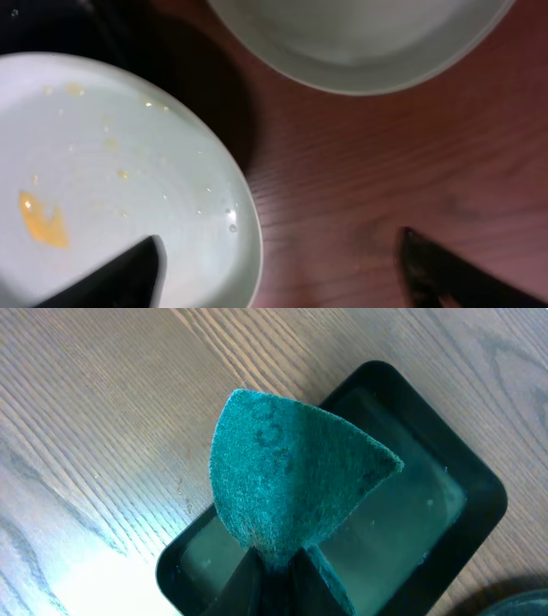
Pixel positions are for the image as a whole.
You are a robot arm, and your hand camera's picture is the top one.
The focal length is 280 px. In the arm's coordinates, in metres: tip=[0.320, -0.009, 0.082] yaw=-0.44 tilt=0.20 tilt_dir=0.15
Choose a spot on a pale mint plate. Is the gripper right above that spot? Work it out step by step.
Pale mint plate: at (112, 154)
Spot straight below the gripper: (248, 161)
Offset right in the image ≈ -0.079 m
Offset up in the image ≈ 0.011 m
Image right, in the arm's axes = (cos(yaw), sin(yaw)) = (cos(-0.44), sin(-0.44)) = (0.905, -0.426)
Image up, in the arm's axes = (-sin(yaw), cos(yaw)) = (0.426, 0.905)
Move = offset right × image right + offset up × image up = -0.079 × (0.905, -0.426) + 0.011 × (0.426, 0.905) = (-0.067, 0.044) m
New position = tip + move = (0.320, -0.009) + (-0.067, 0.044) = (0.253, 0.035) m
Distance to move = √((-0.067)² + 0.044²) = 0.080 m
Lined up (within 0.02 m)? 0.080 ≥ 0.02, so no
